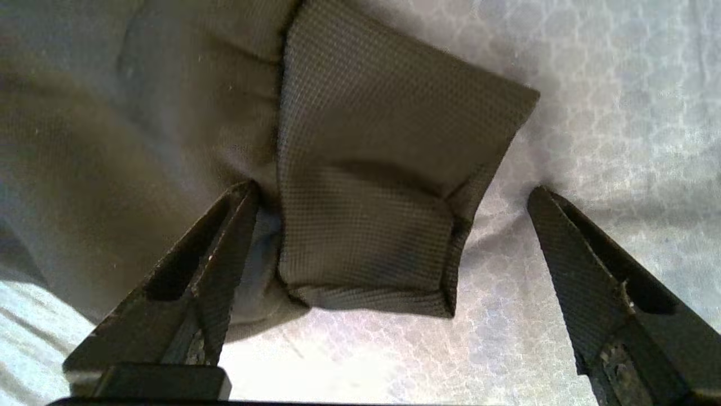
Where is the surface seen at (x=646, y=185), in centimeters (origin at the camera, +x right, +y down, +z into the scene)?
(8.4, -0.6, 10.6)

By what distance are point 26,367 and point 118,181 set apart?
221mm

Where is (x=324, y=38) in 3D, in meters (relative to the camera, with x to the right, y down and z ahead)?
(-0.010, -0.046, 0.099)

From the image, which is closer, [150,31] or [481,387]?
[150,31]

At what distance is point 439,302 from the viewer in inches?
4.89

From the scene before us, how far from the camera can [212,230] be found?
0.093 metres

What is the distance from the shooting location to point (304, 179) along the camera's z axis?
0.364 ft

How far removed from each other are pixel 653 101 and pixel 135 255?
0.174 metres

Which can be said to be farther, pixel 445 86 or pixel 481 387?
pixel 481 387

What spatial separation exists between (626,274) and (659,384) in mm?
24

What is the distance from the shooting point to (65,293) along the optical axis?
136mm

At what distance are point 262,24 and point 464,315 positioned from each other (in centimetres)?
12.3

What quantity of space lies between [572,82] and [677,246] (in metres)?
0.061

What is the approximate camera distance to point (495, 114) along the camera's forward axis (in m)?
0.104

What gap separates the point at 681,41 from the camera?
0.092 metres

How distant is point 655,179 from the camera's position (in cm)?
10.4

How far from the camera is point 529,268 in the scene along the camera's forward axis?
0.126 metres

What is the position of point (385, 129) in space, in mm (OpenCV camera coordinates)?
(7, -23, 109)

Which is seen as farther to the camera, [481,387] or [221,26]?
[481,387]

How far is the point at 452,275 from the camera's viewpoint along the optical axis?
0.125 metres

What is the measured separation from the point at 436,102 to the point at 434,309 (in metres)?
0.069
